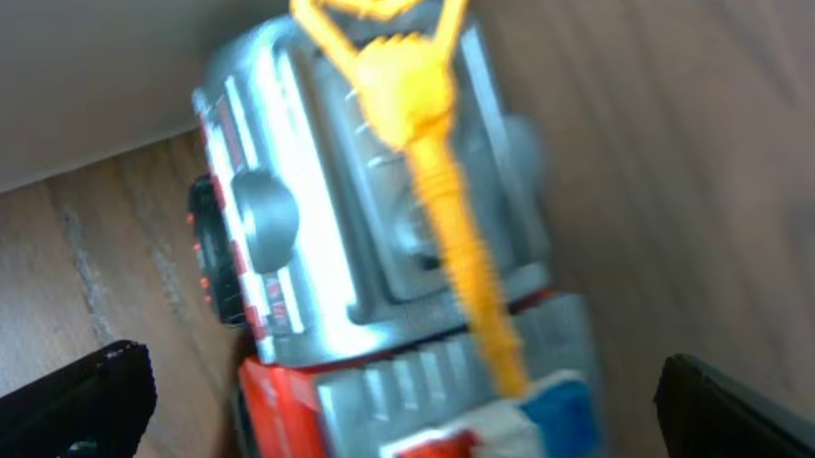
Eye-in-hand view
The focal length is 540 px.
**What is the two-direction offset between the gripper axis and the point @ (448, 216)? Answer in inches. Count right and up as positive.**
(+0.3, +1.5)

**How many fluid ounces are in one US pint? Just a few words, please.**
16 US fluid ounces

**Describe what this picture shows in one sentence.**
A slightly blurry close-up shows a silver and red toy vehicle with a yellow-orange piece along its top, resting on a brown wood-grain surface between two black gripper tips.

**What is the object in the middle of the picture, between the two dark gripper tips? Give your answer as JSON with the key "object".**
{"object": "toy vehicle"}

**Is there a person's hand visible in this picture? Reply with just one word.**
No

